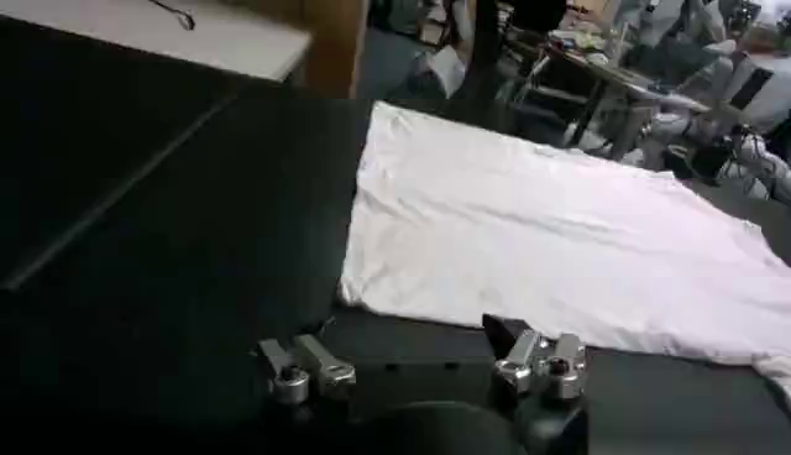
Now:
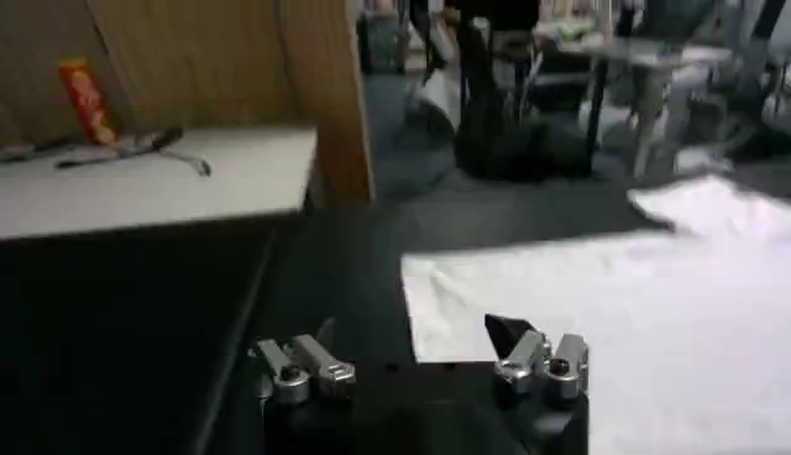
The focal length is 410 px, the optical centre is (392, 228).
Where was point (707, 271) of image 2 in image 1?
[609, 226]
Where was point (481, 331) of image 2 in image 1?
[401, 204]
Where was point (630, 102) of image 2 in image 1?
[612, 135]
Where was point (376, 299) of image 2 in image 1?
[317, 157]
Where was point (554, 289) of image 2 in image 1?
[477, 198]
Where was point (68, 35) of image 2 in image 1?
out of view
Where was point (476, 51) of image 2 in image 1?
[490, 23]
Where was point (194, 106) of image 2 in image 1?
out of view
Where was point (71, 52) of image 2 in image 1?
out of view
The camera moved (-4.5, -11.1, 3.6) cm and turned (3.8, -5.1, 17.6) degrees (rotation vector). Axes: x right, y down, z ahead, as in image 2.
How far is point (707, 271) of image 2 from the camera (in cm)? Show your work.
Same point in image 1: (609, 226)
Lens distortion: small
With the camera's turn undone = (609, 226) rotated by (-3.8, 5.1, -17.6) degrees = (649, 179)
Parallax in y = 179 - 271 = -92 px
Pixels from centre = 179 - 228 = -49 px
Depth = (focal length * move down - pixels from centre * move ahead) / parallax = (410 * (-11.1) - (-49) * 3.6) / (-92) = (-4551 - (-176.4)) / (-92) = -4374.6 / (-92) = 47.6 cm
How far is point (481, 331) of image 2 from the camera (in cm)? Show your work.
Same point in image 1: (401, 204)
Lens distortion: small
With the camera's turn undone = (401, 204) rotated by (-3.8, 5.1, -17.6) degrees = (433, 224)
Parallax in y = 224 - 331 = -107 px
Pixels from centre = 224 - 228 = -4 px
Depth = (focal length * move down - pixels from centre * move ahead) / parallax = (410 * (-11.1) - (-4) * 3.6) / (-107) = (-4551 - (-14.4)) / (-107) = -4536.6 / (-107) = 42.4 cm
